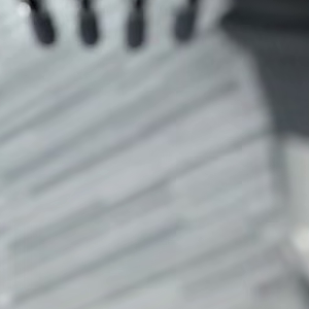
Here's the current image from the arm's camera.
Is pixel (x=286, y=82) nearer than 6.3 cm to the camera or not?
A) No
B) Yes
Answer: A
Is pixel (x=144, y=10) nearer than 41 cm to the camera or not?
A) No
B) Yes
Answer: B
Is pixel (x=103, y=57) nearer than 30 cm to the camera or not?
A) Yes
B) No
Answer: B
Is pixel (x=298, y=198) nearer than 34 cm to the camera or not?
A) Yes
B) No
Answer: A
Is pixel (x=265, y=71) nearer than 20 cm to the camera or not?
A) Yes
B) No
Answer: A
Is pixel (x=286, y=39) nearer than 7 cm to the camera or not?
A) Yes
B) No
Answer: B
